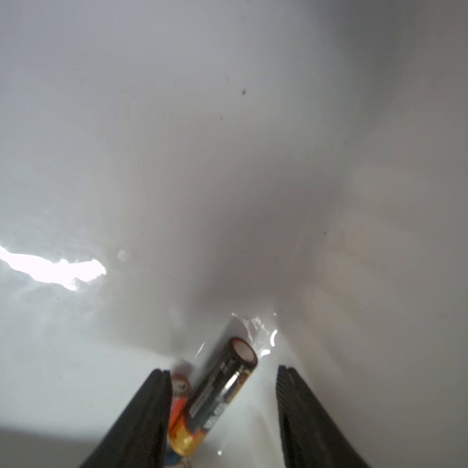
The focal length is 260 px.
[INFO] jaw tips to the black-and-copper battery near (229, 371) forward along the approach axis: 0.8 cm
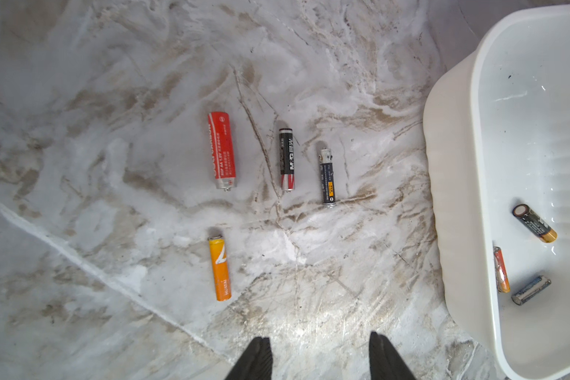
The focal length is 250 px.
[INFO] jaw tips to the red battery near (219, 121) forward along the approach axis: 10.8 cm
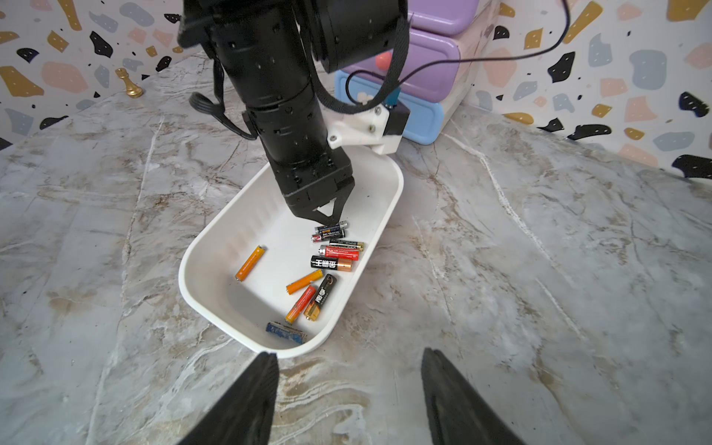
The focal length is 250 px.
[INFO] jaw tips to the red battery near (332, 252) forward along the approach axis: 19.3 cm
